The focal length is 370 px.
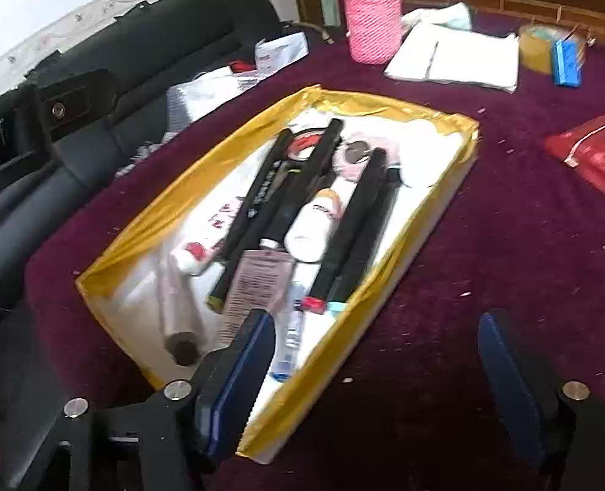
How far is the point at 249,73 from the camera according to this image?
3.618ft

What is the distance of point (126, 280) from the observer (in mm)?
278

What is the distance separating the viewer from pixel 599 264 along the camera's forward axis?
202mm

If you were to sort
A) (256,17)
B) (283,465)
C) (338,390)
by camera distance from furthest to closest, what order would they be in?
(256,17) > (338,390) > (283,465)

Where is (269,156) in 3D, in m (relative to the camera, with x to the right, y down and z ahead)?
(-0.030, -0.077, 0.322)

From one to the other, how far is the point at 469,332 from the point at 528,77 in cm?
40.1

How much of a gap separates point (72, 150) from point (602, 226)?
47.90 inches

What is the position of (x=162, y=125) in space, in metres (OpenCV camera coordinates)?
(-0.473, -0.379, 1.126)

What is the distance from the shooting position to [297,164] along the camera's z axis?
0.325 meters

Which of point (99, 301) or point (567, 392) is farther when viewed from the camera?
point (99, 301)

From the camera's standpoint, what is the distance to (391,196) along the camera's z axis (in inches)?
10.49

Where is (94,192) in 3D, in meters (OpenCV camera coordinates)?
(-0.639, -0.146, 1.001)

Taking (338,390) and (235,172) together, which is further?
(235,172)

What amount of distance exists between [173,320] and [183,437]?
16.0 cm

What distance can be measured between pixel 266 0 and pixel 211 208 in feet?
4.706

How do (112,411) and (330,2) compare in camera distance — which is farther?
(330,2)

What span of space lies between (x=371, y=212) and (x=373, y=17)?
13.50 inches

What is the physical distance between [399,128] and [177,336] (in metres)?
0.245

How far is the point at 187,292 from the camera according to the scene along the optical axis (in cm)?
25.1

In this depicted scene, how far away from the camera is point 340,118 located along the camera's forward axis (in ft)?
1.062

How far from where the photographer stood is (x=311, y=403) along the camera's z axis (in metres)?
0.180

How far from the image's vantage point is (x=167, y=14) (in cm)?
110.9

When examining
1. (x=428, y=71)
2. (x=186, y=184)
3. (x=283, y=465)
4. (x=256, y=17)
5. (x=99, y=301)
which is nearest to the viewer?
(x=283, y=465)
